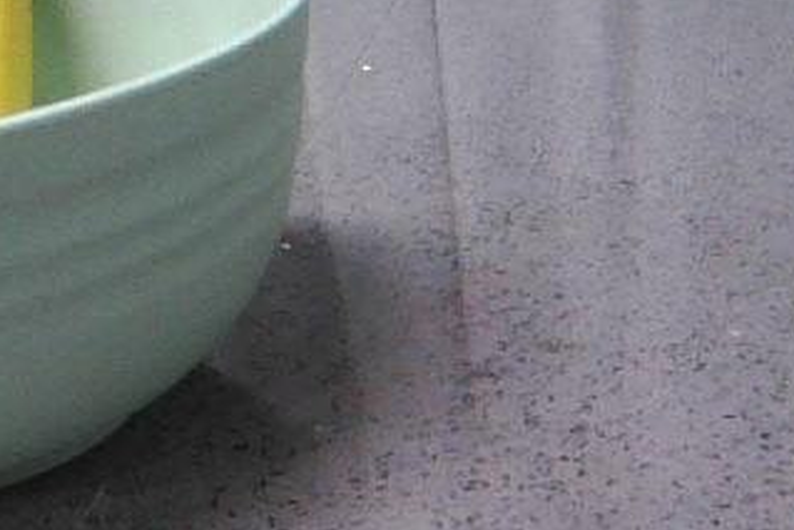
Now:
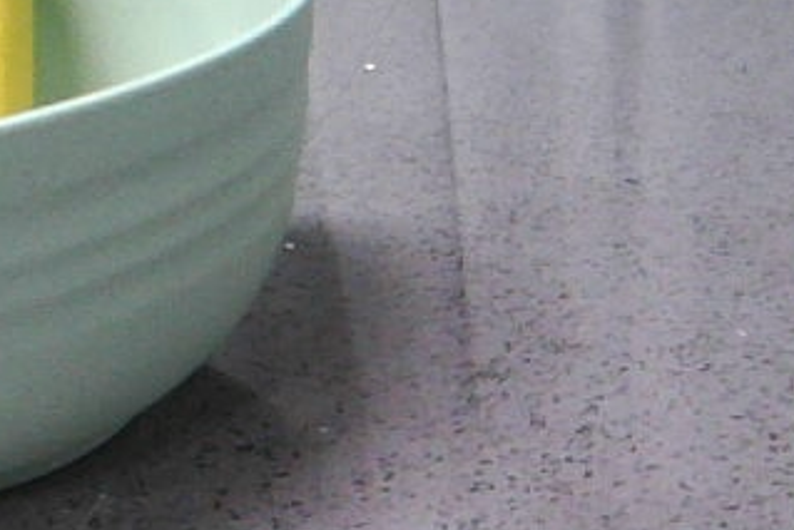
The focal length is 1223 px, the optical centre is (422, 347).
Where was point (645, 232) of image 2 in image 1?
[640, 233]
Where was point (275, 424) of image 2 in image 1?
[271, 423]
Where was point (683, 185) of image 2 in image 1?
[677, 186]
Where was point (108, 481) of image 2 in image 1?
[105, 479]
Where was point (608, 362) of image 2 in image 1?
[602, 361]
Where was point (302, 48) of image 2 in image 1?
[299, 49]
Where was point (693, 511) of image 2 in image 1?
[685, 509]
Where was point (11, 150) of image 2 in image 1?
[9, 150]
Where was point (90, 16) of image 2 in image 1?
[88, 17]
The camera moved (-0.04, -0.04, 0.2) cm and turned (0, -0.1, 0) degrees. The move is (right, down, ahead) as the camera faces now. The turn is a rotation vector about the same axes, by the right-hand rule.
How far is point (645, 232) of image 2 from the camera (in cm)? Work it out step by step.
Same point in image 1: (640, 233)
Lens distortion: small
Without the rotation = (640, 233) rotated by (0, 0.1, 0) degrees = (642, 233)
Shift in x = 642 - 645 = -3 px, too small to triangulate
Depth: about 38.1 cm
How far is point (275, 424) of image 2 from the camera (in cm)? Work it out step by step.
Same point in image 1: (271, 423)
Lens distortion: small
Without the rotation = (271, 423) rotated by (0, 0.1, 0) degrees = (273, 423)
Shift in x = 273 - 275 = -2 px, too small to triangulate
Depth: about 29.9 cm
